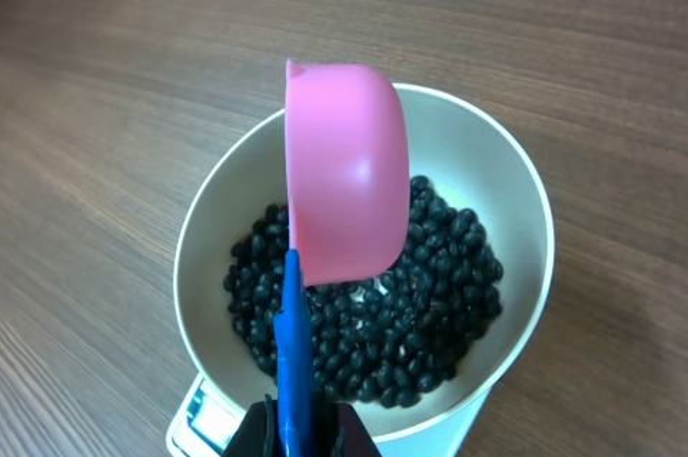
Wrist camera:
Please estimate the real-world length of the pink scoop, taking its longest visible dimension.
A. 35 mm
B. 19 mm
C. 117 mm
D. 64 mm
=> D.
How distant is the bowl at (468, 154) from the pink scoop at (346, 144)?
A. 62 mm
B. 118 mm
=> B.
For a two-finger grasp, how wide is the pink scoop?
A. 64 mm
B. 34 mm
=> B.
What's the as-the-crow-flies distance from the scale at (419, 454) to the blue handle at (292, 320)?
A. 85 mm
B. 175 mm
C. 59 mm
D. 122 mm
=> B.
Estimate the camera's range to the bowl.
A. 323 mm
B. 220 mm
=> B.
